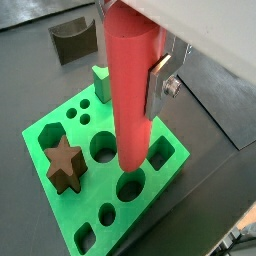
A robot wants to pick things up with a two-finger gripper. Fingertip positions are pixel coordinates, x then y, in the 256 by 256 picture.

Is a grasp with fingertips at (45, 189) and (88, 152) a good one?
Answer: Yes

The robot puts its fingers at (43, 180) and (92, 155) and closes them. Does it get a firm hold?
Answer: Yes

